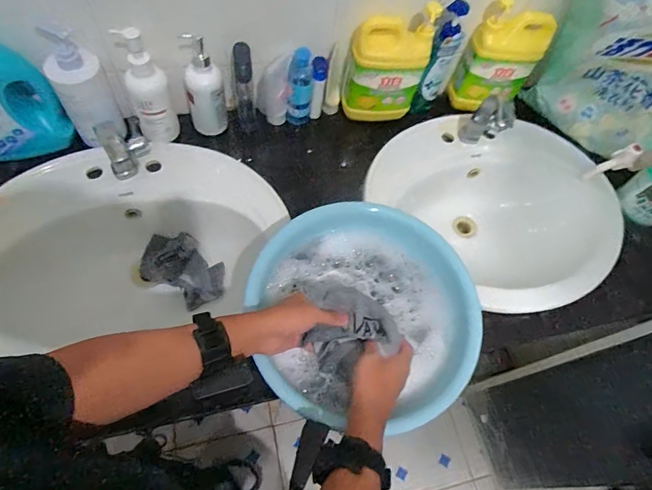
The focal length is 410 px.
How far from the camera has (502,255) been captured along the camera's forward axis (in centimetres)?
94.0

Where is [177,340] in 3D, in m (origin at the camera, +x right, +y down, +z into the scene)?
(-0.164, 0.105, 0.458)

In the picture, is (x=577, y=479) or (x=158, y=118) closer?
(x=158, y=118)

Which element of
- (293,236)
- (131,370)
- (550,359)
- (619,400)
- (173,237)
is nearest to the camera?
(131,370)

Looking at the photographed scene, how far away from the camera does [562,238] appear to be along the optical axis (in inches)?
34.80

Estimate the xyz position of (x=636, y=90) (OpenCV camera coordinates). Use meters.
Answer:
(0.625, -0.310, 0.834)

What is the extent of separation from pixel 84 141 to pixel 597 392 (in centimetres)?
126.5

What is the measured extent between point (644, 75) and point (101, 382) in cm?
104.8

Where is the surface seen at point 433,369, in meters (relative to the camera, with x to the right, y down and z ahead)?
(0.156, 0.181, 0.603)

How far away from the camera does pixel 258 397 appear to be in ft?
2.03

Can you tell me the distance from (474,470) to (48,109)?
1.42 metres

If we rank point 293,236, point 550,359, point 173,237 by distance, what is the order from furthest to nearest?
1. point 550,359
2. point 173,237
3. point 293,236

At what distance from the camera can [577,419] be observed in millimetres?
1045

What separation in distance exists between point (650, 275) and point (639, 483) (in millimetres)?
456

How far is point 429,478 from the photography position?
1294 millimetres

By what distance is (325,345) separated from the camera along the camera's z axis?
1.896 feet

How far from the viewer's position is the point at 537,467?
1124 millimetres

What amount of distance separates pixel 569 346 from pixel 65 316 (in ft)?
3.75

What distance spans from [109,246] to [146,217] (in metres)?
0.09

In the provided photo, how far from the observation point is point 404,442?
1356 millimetres

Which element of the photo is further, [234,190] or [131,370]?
[234,190]

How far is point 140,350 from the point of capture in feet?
1.44

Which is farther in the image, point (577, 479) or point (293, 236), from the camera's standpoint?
point (577, 479)
